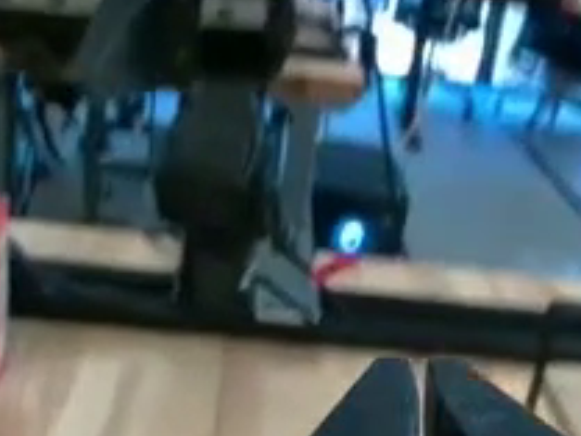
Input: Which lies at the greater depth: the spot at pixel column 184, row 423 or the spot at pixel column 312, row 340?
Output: spot at pixel column 312, row 340
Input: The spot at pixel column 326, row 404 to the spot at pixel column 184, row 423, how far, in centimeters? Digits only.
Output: 10.2
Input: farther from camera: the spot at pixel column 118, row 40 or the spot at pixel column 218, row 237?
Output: spot at pixel column 218, row 237
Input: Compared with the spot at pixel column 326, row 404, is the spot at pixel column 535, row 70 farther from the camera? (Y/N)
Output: Y
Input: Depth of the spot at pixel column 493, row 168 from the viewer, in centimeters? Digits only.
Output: 434.9
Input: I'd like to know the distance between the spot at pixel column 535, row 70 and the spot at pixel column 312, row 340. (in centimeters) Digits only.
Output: 351.2
